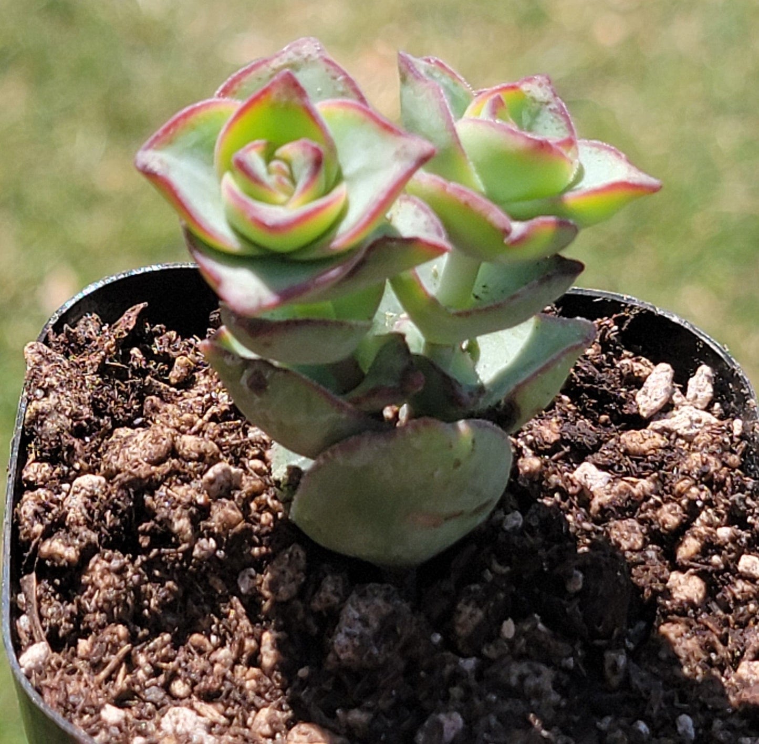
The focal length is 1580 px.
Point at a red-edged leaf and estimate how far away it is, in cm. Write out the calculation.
Location: (192, 170)
Edge pixels: (182, 111), (206, 241)
Span in the image = √((206 − 182)² + (241 − 111)²) = 132 px
Physical span ≈ 1.0 cm
Distance = focal length × physical span ÷ span in the image = 1580 × 1.0 ÷ 132 = 12.0 cm
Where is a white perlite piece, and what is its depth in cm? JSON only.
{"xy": [684, 422], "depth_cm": 16.8}
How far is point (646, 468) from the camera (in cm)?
16.4
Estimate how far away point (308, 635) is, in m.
0.149
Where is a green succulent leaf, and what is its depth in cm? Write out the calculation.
Location: (404, 489)
Edge pixels: (294, 522), (510, 457)
Span in the image = √((510 − 294)² + (522 − 457)²) = 226 px
Physical span ≈ 1.9 cm
Distance = focal length × physical span ÷ span in the image = 1580 × 1.9 ÷ 226 = 13.3 cm
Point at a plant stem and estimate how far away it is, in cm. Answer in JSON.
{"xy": [452, 298], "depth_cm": 13.3}
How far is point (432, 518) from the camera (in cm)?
13.7
